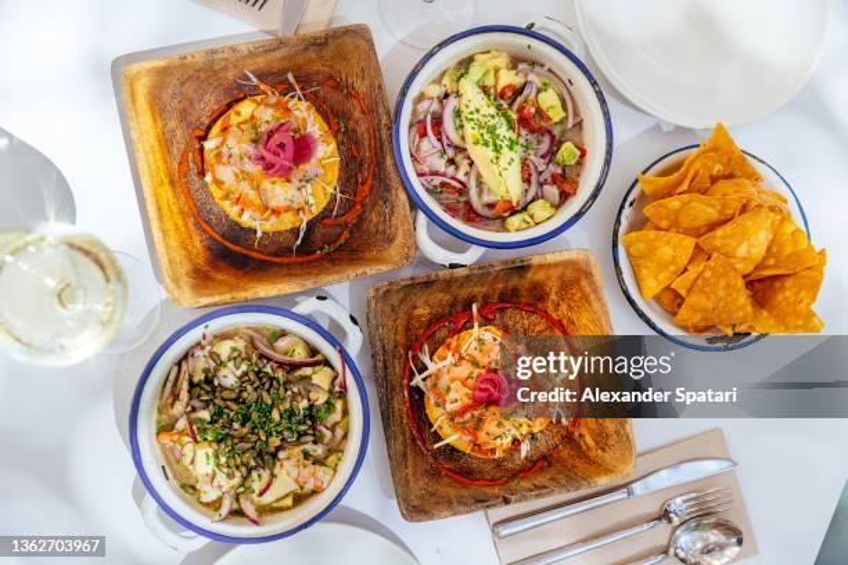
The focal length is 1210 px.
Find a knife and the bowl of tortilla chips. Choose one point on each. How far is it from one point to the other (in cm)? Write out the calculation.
Knife: pixel (625, 492), depth ≈ 105.6 cm
Bowl of tortilla chips: pixel (718, 248), depth ≈ 97.8 cm
Gap across the image ≈ 21.9 cm
Depth gap = 105.6 - 97.8 = 7.8 cm
Distance = sqrt(gap across the image^2 + depth gap^2) = sqrt(21.9^2 + 7.8^2) = 23.2 cm
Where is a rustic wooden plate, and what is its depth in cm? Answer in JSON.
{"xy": [204, 225], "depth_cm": 102.5}
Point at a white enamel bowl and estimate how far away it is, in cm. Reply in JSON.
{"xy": [148, 427], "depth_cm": 96.8}
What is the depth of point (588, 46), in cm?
103.0
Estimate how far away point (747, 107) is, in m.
1.044
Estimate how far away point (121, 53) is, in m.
1.027
